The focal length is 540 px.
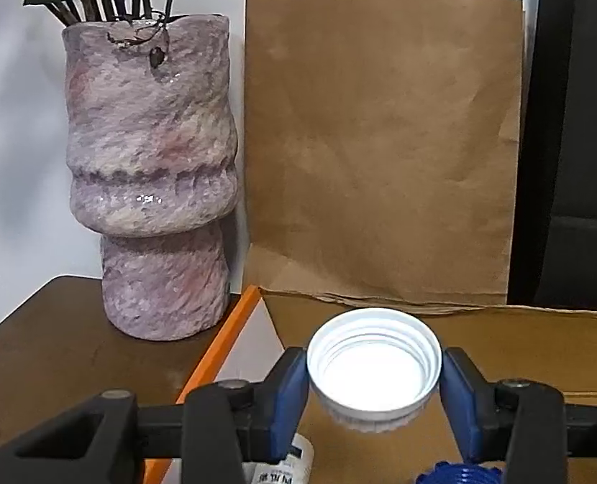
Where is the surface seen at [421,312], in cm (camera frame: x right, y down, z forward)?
(7.8, 4.5, 33.5)

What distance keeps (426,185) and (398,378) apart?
0.241 m

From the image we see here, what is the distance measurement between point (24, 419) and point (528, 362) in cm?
34.8

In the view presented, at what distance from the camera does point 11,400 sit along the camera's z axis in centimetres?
33.8

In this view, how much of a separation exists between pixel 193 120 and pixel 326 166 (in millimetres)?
102

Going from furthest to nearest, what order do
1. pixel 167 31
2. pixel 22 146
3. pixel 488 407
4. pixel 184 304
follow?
pixel 22 146
pixel 184 304
pixel 167 31
pixel 488 407

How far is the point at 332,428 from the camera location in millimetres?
324

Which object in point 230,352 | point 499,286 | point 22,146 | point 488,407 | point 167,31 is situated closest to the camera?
point 488,407

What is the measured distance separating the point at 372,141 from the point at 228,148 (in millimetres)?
105

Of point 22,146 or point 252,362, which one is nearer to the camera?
point 252,362

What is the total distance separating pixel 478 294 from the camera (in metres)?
0.378

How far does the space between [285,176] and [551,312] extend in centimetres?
21.6

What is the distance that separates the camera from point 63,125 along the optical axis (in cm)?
49.4

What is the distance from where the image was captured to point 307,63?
376mm

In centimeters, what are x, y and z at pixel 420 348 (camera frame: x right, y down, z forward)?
(3.5, 3.2, 15.3)

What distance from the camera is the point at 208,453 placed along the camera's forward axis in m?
0.079

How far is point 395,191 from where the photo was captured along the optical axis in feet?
1.226

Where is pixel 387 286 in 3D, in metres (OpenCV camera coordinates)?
(0.066, 0.033, 0.394)

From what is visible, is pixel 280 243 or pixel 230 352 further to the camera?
pixel 280 243

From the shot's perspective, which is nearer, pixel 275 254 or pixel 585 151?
pixel 585 151

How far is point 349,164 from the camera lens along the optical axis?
0.381 meters

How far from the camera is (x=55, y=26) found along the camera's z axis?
0.459 metres

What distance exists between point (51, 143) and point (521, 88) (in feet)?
1.449
